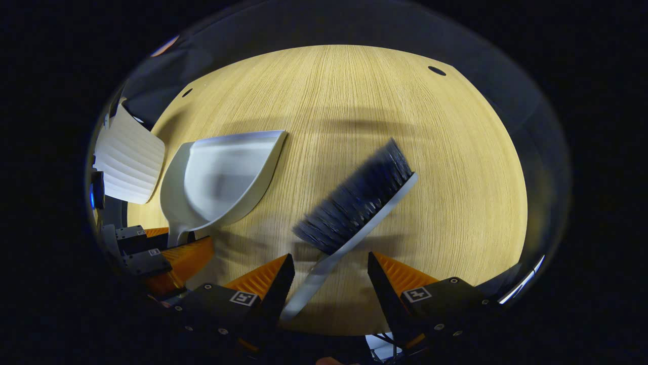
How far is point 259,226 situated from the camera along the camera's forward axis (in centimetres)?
15.6

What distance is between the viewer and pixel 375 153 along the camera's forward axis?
0.164m

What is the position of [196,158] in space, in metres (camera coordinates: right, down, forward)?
(-0.207, -0.051, 0.196)

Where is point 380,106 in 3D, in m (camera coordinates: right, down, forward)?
(0.075, -0.123, 0.186)

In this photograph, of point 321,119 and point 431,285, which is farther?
point 321,119

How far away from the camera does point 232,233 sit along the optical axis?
0.157 metres

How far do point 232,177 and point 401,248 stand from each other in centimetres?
20.9

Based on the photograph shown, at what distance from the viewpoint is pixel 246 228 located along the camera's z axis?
15.7cm

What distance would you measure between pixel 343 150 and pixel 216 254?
0.683 ft

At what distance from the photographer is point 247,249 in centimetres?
15.0

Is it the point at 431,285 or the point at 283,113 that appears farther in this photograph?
the point at 283,113

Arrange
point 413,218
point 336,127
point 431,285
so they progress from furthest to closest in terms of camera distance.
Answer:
point 336,127 → point 413,218 → point 431,285

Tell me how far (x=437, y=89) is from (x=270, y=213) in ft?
1.158

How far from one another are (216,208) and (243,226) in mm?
49

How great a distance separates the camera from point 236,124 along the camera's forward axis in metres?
0.204

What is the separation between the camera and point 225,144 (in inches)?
7.60

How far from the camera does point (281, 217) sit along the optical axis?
6.17 inches

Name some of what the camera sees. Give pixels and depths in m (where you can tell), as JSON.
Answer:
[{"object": "bin", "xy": [128, 162]}, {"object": "dustpan", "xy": [222, 173], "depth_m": 0.180}, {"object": "dark-bristled broom", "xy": [359, 198], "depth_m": 0.148}]
